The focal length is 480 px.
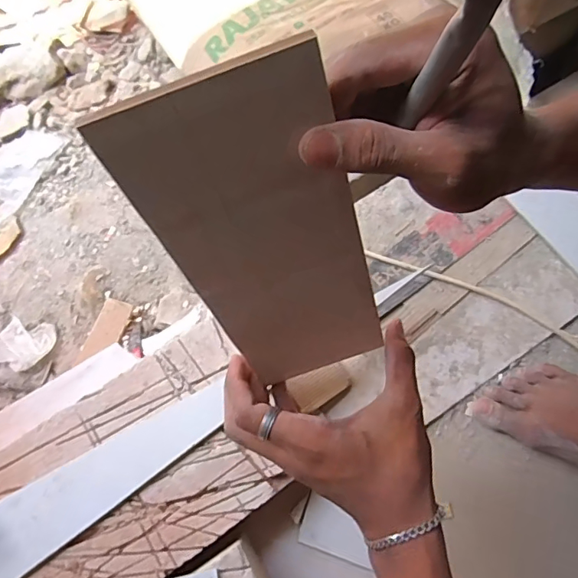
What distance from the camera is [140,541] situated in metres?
0.484

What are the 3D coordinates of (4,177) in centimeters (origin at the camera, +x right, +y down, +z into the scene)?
(-54.0, -21.2, 90.9)

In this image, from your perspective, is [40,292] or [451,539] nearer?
[451,539]

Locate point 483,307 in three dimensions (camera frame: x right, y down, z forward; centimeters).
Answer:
(25.5, 2.3, 62.8)

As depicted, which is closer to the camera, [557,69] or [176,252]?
[176,252]

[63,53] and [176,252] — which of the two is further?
[63,53]

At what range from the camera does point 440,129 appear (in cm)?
20.5

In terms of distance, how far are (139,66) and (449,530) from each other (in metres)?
1.002

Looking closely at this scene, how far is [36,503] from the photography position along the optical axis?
485mm

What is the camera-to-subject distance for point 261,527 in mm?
542

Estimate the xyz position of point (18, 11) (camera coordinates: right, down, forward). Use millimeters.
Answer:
(-677, -697, 1175)

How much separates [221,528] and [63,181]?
71.3 centimetres

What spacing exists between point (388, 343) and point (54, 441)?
37.5 cm

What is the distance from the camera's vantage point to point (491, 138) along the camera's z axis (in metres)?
0.208

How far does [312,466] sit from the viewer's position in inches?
12.21

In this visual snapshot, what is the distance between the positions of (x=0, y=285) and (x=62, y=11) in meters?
0.750

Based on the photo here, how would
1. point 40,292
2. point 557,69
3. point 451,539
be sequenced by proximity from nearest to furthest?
point 451,539 → point 40,292 → point 557,69

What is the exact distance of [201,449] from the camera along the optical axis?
0.507 m

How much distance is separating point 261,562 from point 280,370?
0.945 ft

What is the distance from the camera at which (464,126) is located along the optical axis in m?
0.208

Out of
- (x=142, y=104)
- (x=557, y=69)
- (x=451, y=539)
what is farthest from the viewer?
(x=557, y=69)

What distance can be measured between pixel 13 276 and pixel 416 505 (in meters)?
0.761

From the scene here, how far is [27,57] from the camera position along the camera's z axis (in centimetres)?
103.8
